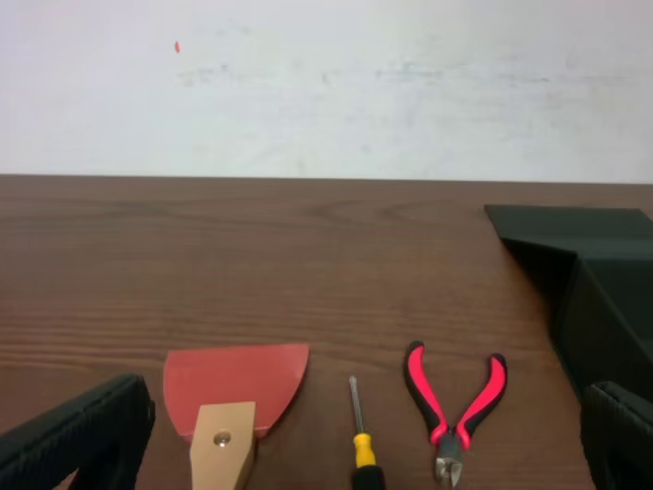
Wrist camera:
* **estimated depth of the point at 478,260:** 0.442m.
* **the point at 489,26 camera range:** 0.559m.
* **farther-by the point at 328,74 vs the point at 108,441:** 0.517m.
